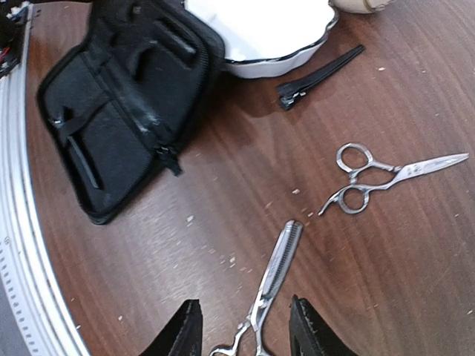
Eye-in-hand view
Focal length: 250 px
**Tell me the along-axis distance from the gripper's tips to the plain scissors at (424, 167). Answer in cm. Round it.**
Roughly 11cm ahead of the tips.

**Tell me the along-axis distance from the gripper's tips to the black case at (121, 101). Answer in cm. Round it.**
Roughly 17cm ahead of the tips.

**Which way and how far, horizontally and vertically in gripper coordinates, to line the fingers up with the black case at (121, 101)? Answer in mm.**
Go 122mm to the left and 65mm up.

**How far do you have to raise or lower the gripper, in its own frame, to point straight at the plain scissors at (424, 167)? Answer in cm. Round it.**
Move the gripper 2cm up.

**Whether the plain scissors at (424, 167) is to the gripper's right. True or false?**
True

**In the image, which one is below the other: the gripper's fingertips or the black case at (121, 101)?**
The gripper's fingertips appear below the black case at (121, 101) in the image.

